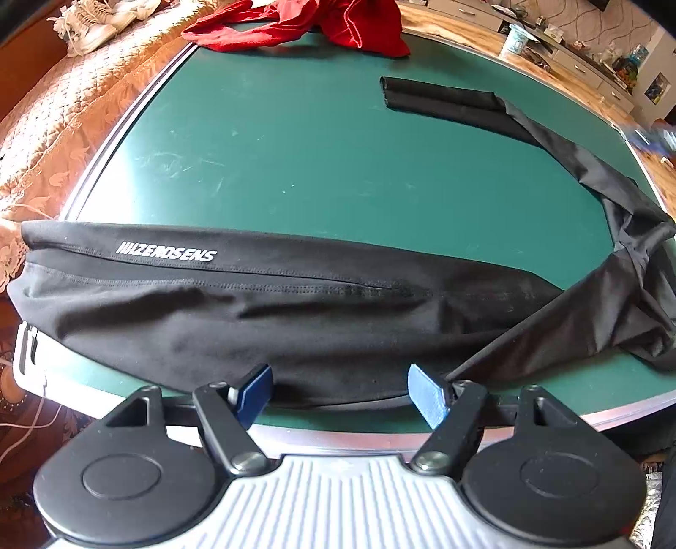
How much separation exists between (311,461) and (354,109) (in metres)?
0.294

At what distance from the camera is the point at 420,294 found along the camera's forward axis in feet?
0.647

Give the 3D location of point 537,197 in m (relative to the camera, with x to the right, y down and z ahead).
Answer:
(0.194, -0.091, 0.256)

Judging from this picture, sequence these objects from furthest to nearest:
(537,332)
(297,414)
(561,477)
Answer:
(537,332)
(297,414)
(561,477)

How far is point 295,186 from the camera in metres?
0.221

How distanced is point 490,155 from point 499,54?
0.454 meters

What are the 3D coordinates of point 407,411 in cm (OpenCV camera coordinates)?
(4.0, 7.2, 17.2)

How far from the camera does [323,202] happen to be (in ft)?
0.715

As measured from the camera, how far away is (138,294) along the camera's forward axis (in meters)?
0.170

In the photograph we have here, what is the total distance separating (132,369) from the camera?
0.157 meters

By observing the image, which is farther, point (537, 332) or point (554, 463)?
point (537, 332)

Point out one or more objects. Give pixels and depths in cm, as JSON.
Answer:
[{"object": "green table", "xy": [320, 160], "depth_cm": 23.3}, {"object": "red garment", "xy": [338, 21], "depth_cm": 29.9}]

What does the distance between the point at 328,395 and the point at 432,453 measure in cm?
11.4

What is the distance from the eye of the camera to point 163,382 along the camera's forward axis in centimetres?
15.8

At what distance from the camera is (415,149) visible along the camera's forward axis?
0.829ft

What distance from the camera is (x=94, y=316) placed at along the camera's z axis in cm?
16.2

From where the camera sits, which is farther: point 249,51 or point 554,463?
point 249,51

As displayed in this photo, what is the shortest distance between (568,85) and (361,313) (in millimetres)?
815
